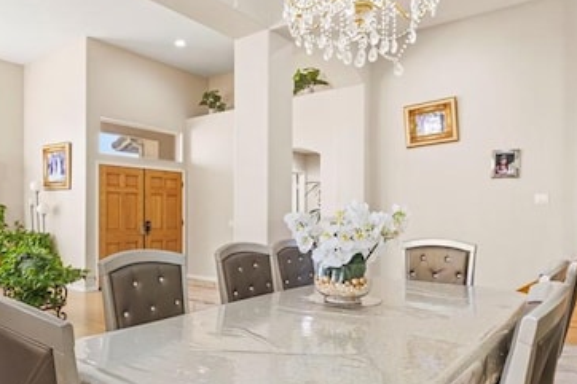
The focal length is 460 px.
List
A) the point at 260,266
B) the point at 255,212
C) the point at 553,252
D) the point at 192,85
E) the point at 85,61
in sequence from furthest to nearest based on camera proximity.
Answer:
the point at 192,85
the point at 85,61
the point at 553,252
the point at 255,212
the point at 260,266

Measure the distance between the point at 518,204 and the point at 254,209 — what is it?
289 centimetres

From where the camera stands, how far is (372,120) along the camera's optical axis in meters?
6.03

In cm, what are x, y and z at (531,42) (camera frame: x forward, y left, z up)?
(520, -244, 151)

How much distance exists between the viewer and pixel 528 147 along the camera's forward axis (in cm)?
514

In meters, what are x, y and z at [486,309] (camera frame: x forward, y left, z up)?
(2.07, -0.83, -0.51)

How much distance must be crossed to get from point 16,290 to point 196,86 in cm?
559

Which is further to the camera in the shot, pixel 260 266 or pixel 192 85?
pixel 192 85

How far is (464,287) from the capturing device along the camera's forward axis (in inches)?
105

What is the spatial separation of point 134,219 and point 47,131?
1.93 m

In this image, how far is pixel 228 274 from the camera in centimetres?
243

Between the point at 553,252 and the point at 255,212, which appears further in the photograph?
the point at 553,252

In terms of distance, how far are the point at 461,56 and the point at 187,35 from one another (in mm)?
3556

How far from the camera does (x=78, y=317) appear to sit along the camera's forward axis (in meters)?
4.53

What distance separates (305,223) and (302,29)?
58.6 inches

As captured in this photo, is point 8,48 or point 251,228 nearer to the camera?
point 251,228

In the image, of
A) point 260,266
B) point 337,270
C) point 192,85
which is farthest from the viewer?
point 192,85

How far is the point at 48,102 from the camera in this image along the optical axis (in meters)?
6.81

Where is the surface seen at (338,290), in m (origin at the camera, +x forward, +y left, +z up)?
(2.04, -0.21, -0.44)

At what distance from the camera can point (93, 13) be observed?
5.61m

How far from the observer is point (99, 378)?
3.39ft

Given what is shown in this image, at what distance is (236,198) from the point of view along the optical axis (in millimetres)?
4184

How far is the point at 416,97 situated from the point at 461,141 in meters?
0.75
